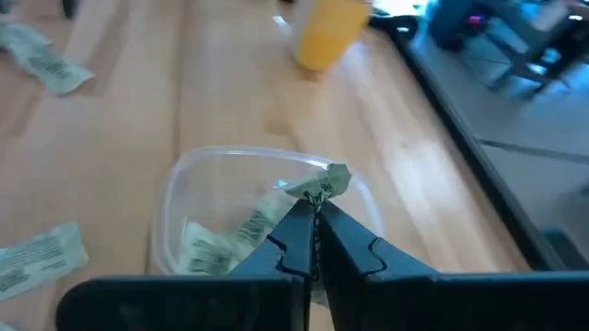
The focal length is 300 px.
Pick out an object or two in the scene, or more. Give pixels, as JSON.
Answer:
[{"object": "clear container", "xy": [245, 214]}, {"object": "sachet", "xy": [320, 183]}]

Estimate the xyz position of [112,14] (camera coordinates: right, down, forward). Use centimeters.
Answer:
(-19.4, -16.2, 32.0)

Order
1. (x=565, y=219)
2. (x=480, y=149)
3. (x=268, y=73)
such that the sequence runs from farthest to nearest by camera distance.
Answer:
(x=565, y=219) → (x=480, y=149) → (x=268, y=73)

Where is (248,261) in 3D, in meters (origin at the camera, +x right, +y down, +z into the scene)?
(-0.010, 0.020, 0.064)

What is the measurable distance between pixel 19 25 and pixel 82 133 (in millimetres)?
131

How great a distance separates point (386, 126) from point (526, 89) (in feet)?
11.452

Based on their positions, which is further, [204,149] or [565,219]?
[565,219]

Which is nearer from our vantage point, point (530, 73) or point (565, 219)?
point (565, 219)

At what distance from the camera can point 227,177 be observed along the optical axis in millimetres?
246

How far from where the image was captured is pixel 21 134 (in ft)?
0.678

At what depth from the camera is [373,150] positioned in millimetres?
334

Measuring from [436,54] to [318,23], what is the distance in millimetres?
2893

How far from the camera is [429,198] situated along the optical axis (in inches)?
12.57

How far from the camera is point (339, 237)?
0.257ft

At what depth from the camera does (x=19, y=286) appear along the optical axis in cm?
15.7

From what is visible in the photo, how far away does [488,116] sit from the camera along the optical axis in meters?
2.358

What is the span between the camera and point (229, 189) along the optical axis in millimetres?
240

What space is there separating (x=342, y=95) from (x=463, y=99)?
2412mm
